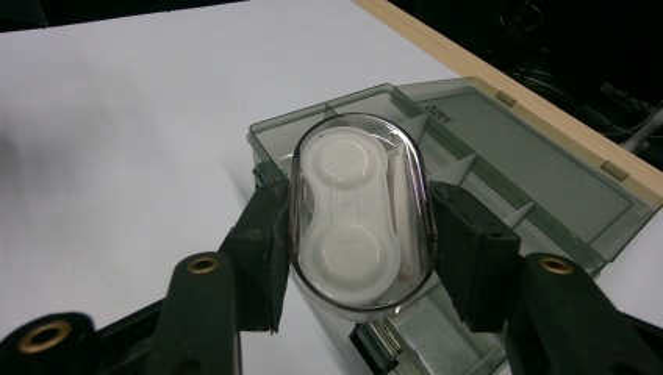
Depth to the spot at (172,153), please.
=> 26.3 cm
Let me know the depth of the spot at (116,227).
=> 21.7 cm
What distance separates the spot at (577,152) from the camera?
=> 30.5 cm
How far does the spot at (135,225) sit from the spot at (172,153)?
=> 6.7 cm
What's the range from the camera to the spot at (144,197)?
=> 23.4 cm
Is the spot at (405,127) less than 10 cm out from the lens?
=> No
